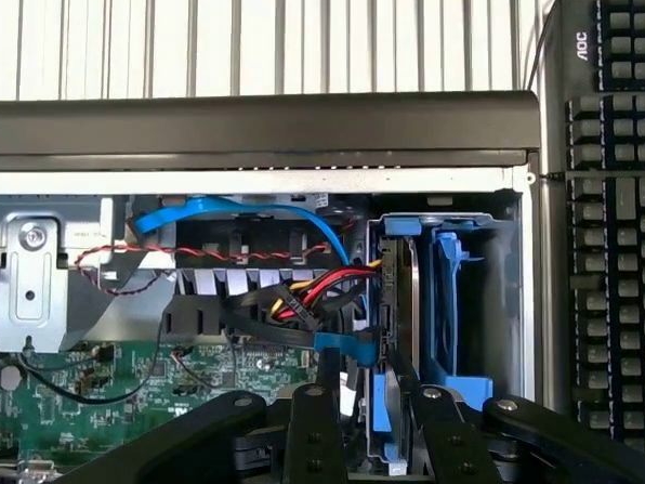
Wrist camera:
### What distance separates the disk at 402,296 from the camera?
Around 20.6 cm

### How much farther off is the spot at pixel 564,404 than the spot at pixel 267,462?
Around 22.9 cm

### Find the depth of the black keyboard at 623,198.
Around 31.0 cm

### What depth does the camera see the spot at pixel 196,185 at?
Around 19.6 cm

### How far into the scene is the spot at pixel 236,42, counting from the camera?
Around 38.5 cm

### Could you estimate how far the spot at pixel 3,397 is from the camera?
Around 35.9 cm

